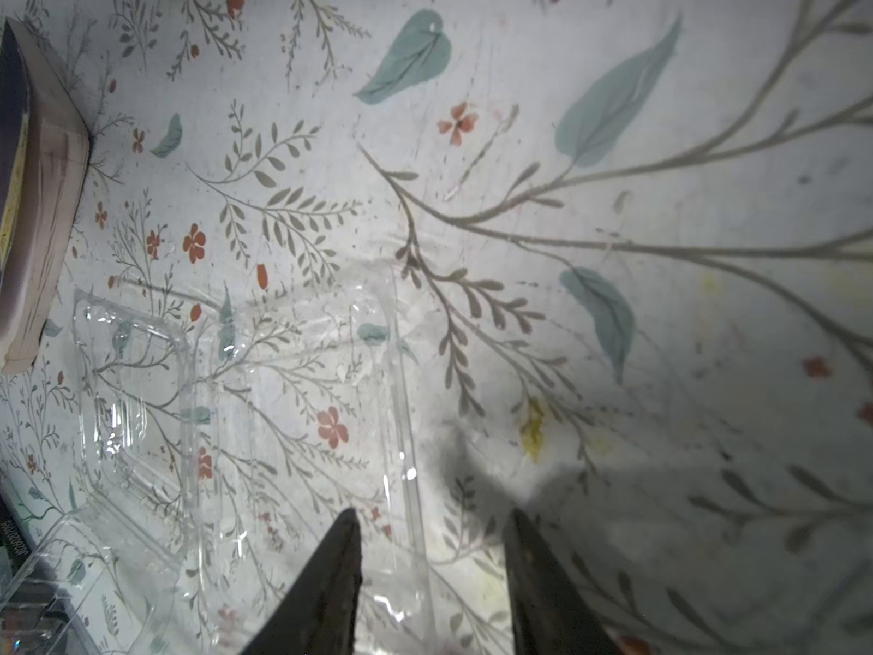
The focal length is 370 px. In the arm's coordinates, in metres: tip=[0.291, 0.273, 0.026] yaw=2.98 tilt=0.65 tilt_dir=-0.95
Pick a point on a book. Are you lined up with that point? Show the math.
Book: at (24, 198)
Spot straight below the gripper: (462, 504)
Offset right in the picture: about -0.261 m
Offset up in the picture: about 0.110 m
Picture right, in the arm's axes = (cos(yaw), sin(yaw)) = (cos(2.98), sin(2.98)) = (-0.987, 0.161)
Picture up, in the arm's axes = (-sin(yaw), cos(yaw)) = (-0.161, -0.987)
Move = offset right * picture right + offset up * picture up = -0.261 * (-0.987, 0.161) + 0.110 * (-0.161, -0.987) = (0.240, -0.151) m
Target = tip + move = (0.291, 0.273) + (0.240, -0.151) = (0.531, 0.122) m
Length of the move = sqrt(0.240^2 + (-0.151)^2) = 0.284 m
Lined up (within 0.02 m)? 0.284 >= 0.02, so no
